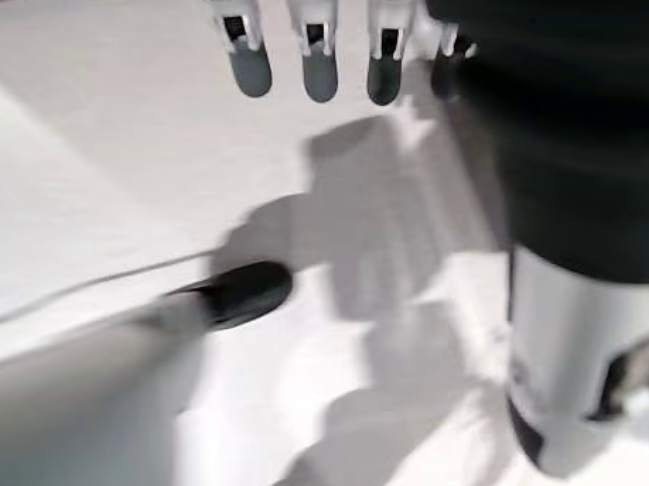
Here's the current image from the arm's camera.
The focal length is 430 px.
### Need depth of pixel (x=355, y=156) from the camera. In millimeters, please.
648 mm.

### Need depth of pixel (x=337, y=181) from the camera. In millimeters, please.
641 mm.

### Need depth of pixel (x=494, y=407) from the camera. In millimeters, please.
618 mm.

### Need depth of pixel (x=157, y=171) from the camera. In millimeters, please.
620 mm.

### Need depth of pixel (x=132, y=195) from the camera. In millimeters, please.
612 mm.

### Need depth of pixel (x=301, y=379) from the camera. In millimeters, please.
591 mm.

